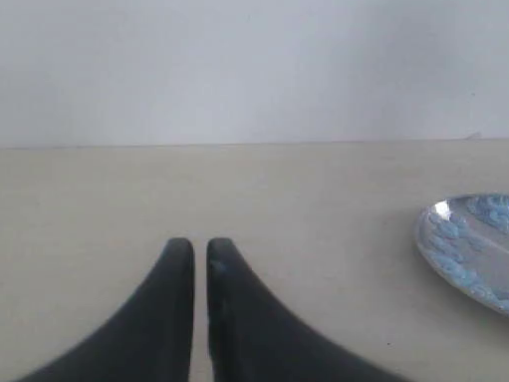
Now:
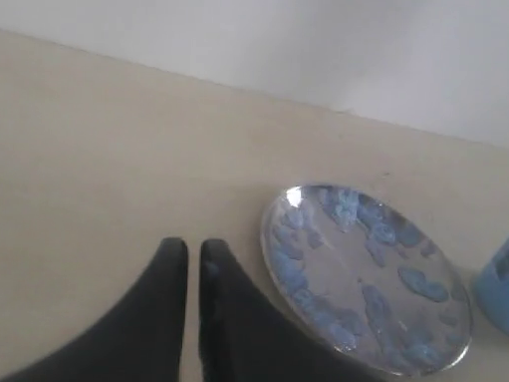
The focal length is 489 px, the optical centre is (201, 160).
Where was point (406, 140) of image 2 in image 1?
out of view
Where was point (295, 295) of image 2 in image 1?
[472, 289]
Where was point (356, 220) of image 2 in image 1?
out of view
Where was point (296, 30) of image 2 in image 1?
[396, 75]
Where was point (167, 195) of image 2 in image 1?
[318, 233]
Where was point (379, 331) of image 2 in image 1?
out of view
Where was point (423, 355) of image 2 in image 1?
out of view
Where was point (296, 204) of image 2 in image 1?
[445, 217]
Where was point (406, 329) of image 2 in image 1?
out of view
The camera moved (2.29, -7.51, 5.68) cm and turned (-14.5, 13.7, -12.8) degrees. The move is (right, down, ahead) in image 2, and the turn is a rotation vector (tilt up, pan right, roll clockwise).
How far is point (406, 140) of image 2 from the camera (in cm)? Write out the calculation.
Match in image 1: out of view, so can't triangulate
Estimated depth ≈ 64.6 cm
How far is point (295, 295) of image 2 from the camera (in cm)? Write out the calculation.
Match in image 1: (472, 289)
Lens distortion: small
Without the rotation = (472, 289) rotated by (14.5, -13.7, 12.8) degrees = (310, 194)
Shift in y = 194 - 295 = -101 px
Pixels from centre = 194 - 160 = 34 px
Depth = (focal length · move down - pixels from centre · move ahead) / shift = (489 · (-7.51) - 34 · 5.68) / (-101) = (-3672.39 - 193.12) / (-101) = -3865.51 / (-101) = 38.3 cm
